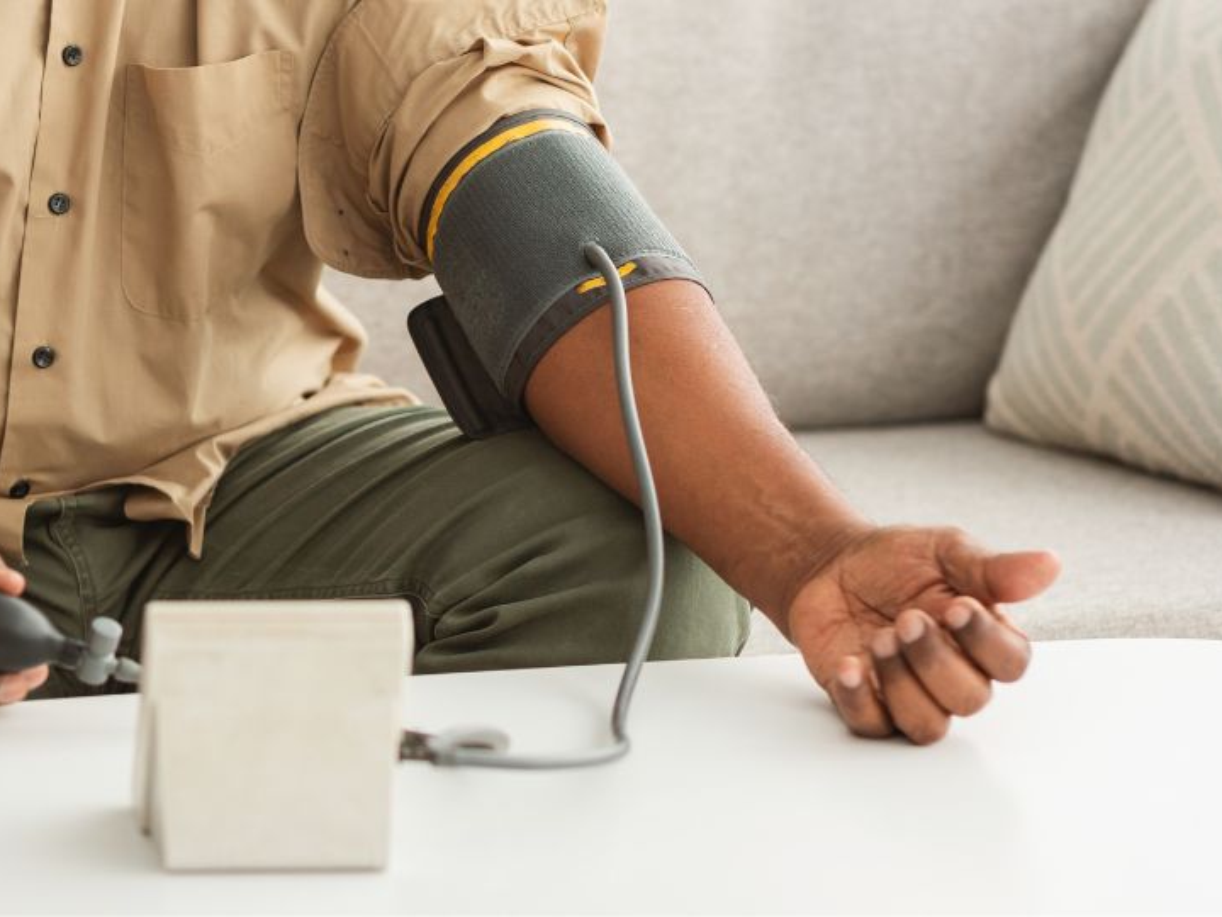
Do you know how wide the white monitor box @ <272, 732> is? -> The white monitor box @ <272, 732> is approximately 0.12 metres in width.
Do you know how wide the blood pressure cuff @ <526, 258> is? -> The blood pressure cuff @ <526, 258> is approximately 0.15 metres in width.
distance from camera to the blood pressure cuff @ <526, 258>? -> In camera coordinates, the blood pressure cuff @ <526, 258> has a depth of 1.68 metres.
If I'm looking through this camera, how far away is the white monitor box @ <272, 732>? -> The picture puts the white monitor box @ <272, 732> at a depth of 1.24 metres.
